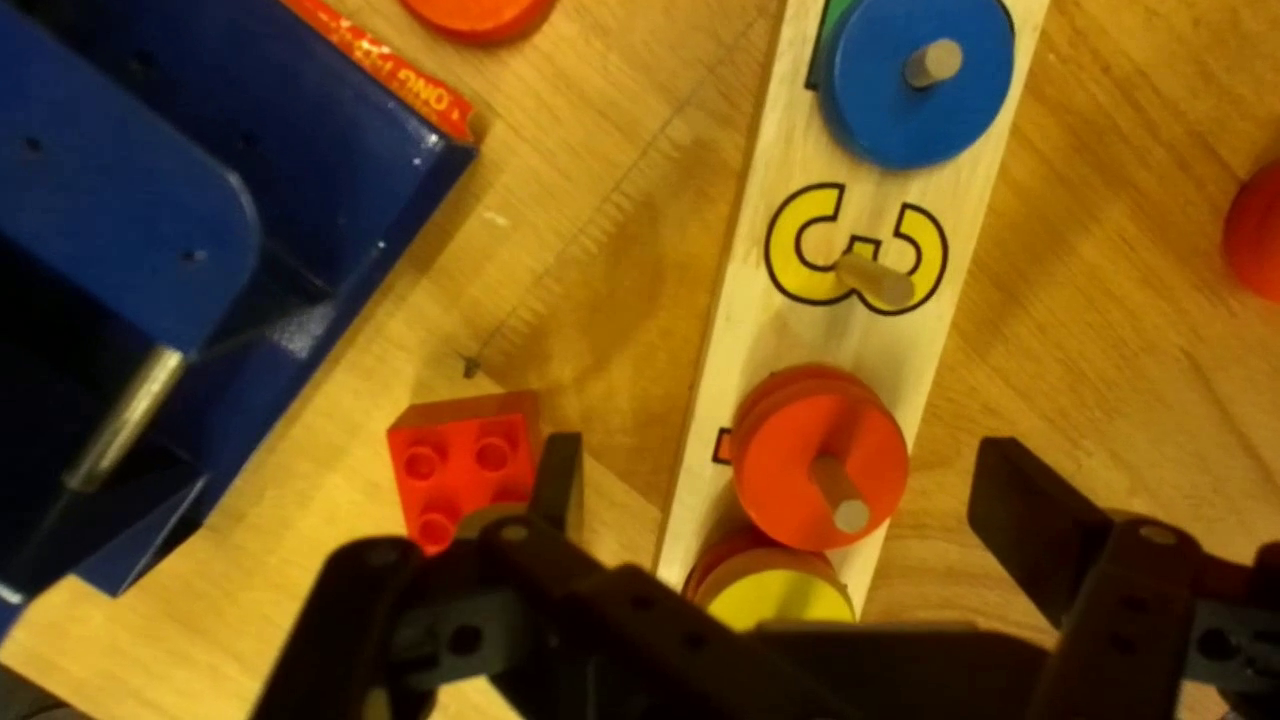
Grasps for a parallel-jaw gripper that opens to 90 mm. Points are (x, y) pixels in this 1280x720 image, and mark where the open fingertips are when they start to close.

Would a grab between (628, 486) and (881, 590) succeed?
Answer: No

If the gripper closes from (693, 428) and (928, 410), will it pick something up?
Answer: Yes

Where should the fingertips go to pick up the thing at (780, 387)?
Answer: [[696, 514], [933, 388]]

